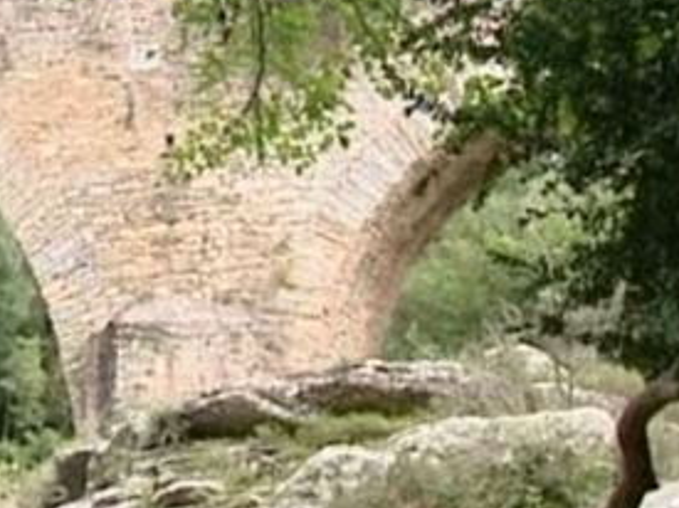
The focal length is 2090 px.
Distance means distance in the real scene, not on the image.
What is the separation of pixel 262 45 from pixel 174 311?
818 centimetres

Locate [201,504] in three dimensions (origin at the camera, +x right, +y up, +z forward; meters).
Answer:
(-0.76, -1.38, 11.50)

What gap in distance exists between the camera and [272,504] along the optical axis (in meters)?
10.6

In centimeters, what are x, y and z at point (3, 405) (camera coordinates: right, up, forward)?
(-605, -274, 3744)

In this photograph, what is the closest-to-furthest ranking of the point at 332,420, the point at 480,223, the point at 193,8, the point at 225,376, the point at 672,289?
the point at 672,289, the point at 193,8, the point at 332,420, the point at 225,376, the point at 480,223

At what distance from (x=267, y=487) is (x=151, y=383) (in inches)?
147

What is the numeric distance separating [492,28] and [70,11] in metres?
10.3

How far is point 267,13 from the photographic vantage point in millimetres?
7890

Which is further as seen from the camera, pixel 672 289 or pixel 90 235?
pixel 90 235

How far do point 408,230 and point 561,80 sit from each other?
36.3ft

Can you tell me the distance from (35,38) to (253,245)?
2.36 meters

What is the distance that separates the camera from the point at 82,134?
15936mm

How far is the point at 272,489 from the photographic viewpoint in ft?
36.6

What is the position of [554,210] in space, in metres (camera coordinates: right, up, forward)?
(0.54, 0.11, 5.33)

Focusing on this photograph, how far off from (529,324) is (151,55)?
1037cm

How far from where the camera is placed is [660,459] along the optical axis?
12017mm

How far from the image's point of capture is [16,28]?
16.0 metres

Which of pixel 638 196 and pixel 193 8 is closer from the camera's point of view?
pixel 638 196

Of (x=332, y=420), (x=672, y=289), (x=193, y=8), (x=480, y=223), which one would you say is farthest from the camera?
(x=480, y=223)

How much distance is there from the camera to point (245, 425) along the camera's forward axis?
41.7ft

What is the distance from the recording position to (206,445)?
41.3ft

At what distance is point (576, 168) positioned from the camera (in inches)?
192

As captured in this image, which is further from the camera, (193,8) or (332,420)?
(332,420)
